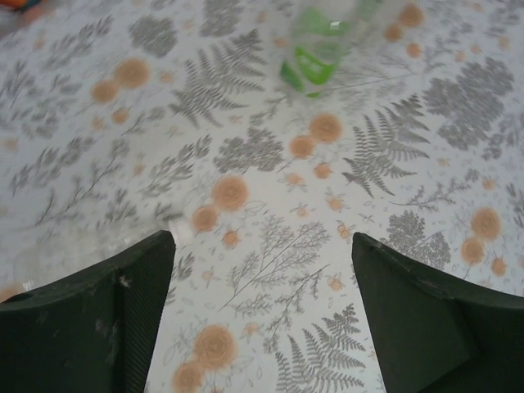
fingers to the green-tinted plastic bottle at (328,26) how far
Give it in centimeters. 24 centimeters
